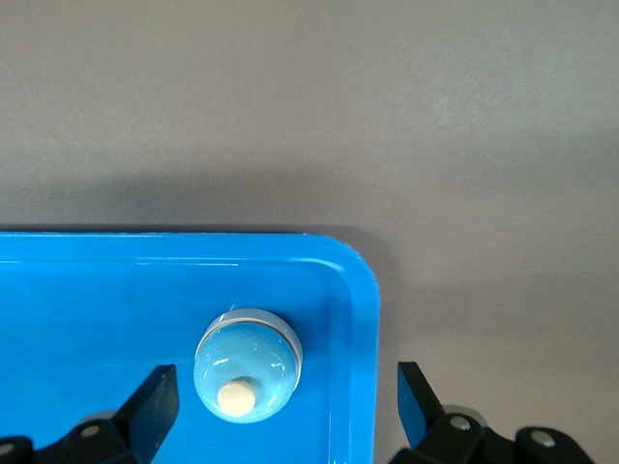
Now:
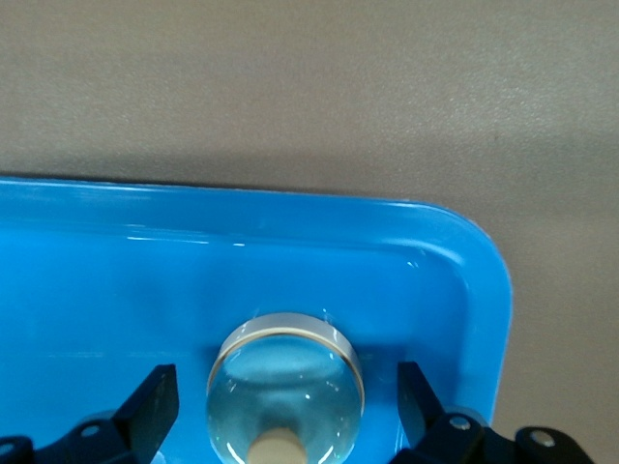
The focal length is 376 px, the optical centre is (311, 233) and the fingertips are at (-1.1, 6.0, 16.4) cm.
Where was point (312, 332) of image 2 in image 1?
[263, 320]
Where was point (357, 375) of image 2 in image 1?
[294, 348]
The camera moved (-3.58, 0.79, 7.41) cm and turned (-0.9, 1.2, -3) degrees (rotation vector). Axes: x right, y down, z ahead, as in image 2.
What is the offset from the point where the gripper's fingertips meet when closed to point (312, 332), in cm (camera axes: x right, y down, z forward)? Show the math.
In image 1: (263, 320)
Lens distortion: small
Corrected for the turn = (263, 320) rotated by (0.9, -1.2, 3) degrees = (251, 311)
Disparity in x = 251 - 312 = -61 px
Pixels from centre = 251 - 311 = -60 px
Depth = (focal length · move right - pixels from centre · move ahead) / disparity = (376 · (-3.58) - (-60) · 7.41) / (-61) = (-1346.08 - (-444.6)) / (-61) = -901.48 / (-61) = 14.8 cm
Right of the camera = (x - centre x) · depth / focal length = (312 - 311) · 14.8 / 376 = 0.0 cm
Down from the camera = (y - centre y) · depth / focal length = (332 - 233) · 14.8 / 376 = 3.9 cm
Offset = (right, down, depth) - fingertips = (0.0, 3.9, 14.8) - (-1.1, 6.0, 16.4) = (1.1, -2.1, -1.6) cm
Between the fingers? no
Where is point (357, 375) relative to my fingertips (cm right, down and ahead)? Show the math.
In image 1: (294, 348)
Lens distortion: small
Corrected for the turn = (294, 348) rotated by (0.9, -1.2, 3) degrees = (280, 340)
Disparity in x = 280 - 357 = -77 px
Pixels from centre = 280 - 311 = -31 px
Depth = (focal length · move right - pixels from centre · move ahead) / disparity = (376 · (-3.58) - (-31) · 7.41) / (-77) = (-1346.08 - (-229.71)) / (-77) = -1116.37 / (-77) = 14.5 cm
Right of the camera = (x - centre x) · depth / focal length = (357 - 311) · 14.5 / 376 = 1.8 cm
Down from the camera = (y - centre y) · depth / focal length = (375 - 233) · 14.5 / 376 = 5.5 cm
Offset = (right, down, depth) - fingertips = (1.8, 5.5, 14.5) - (-1.1, 6.0, 16.4) = (2.9, -0.5, -1.9) cm
Between the fingers? maybe
